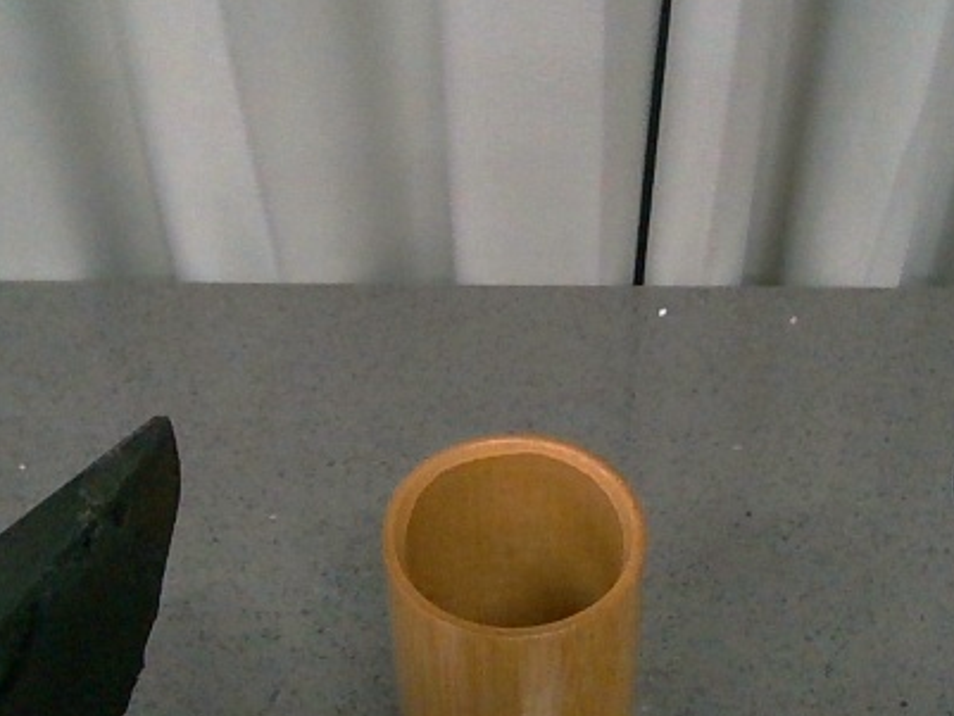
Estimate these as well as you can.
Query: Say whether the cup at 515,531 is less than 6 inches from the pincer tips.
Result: No.
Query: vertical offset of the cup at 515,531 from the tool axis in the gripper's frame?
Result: Down by 7.3 inches.
